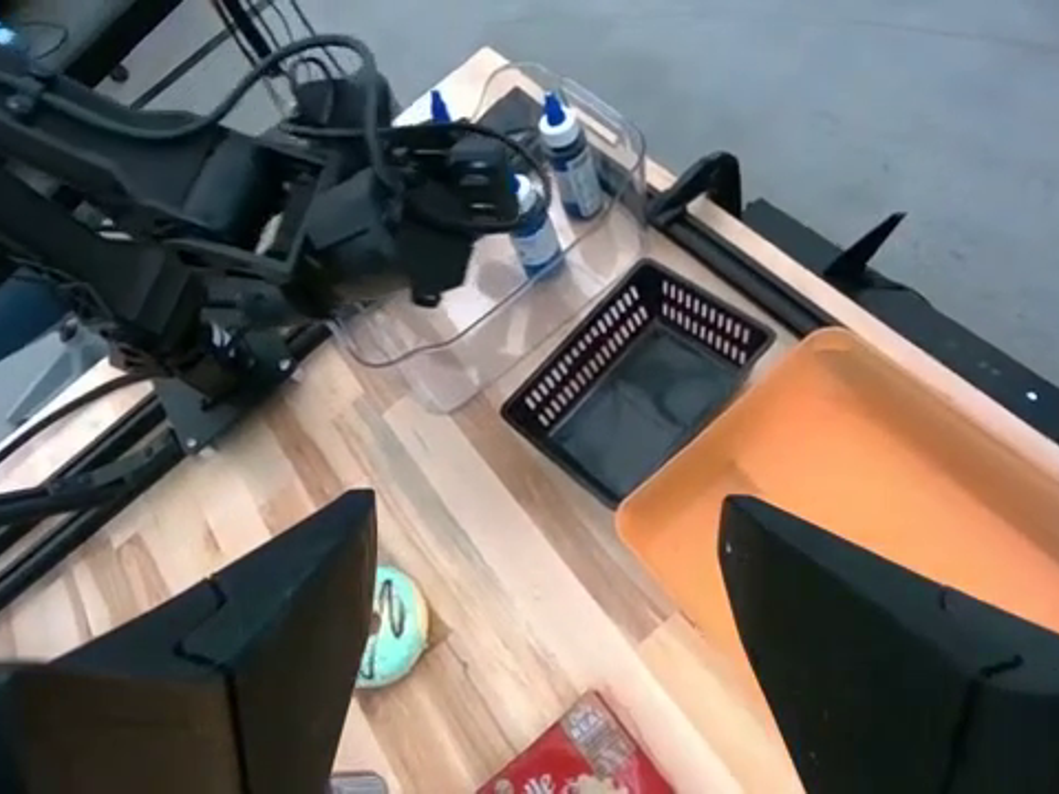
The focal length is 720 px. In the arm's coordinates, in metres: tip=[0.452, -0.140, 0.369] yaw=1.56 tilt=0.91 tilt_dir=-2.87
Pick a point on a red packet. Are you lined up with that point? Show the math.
Red packet: at (583, 759)
Spot straight below the gripper: (720, 724)
Gap right in the image: about -0.080 m
Gap up in the image: about -0.019 m
Image right, in the arm's axes = (cos(yaw), sin(yaw)) = (cos(1.56), sin(1.56)) = (0.011, 1.000)
Image up, in the arm's axes = (-sin(yaw), cos(yaw)) = (-1.000, 0.011)
Move = gap right * image right + gap up * image up = -0.080 * (0.011, 1.000) + (-0.019) * (-1.000, 0.011) = (0.018, -0.080) m
New position = tip + move = (0.452, -0.140) + (0.018, -0.080) = (0.470, -0.220) m
Distance to move = sqrt(0.018^2 + (-0.080)^2) = 0.082 m
Lined up (within 0.02 m)? 0.082 >= 0.02, so no
